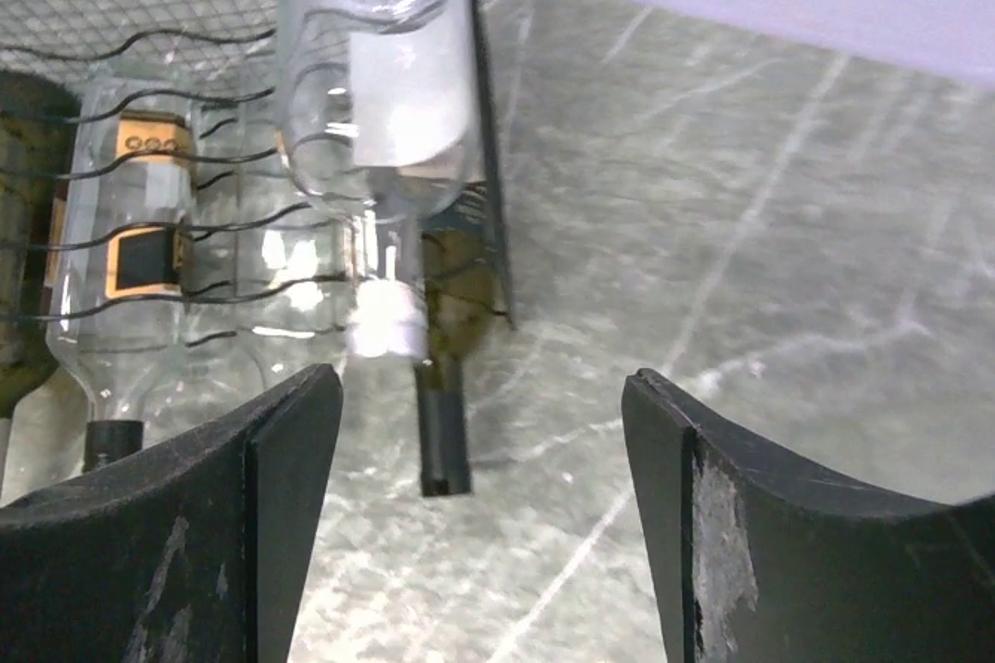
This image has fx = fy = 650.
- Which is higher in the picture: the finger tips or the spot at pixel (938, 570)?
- The finger tips are higher in the picture.
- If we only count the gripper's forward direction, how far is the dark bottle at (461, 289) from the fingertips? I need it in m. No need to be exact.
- 0.16 m from the fingertips.
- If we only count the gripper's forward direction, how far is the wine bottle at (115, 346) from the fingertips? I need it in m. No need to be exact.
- 0.13 m from the fingertips.
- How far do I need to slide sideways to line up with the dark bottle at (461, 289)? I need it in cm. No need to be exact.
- About 2 cm to the left, I think.
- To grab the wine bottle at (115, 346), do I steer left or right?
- From what I can see, left.
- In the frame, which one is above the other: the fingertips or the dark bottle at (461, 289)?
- In the frame, the dark bottle at (461, 289) is above the fingertips.
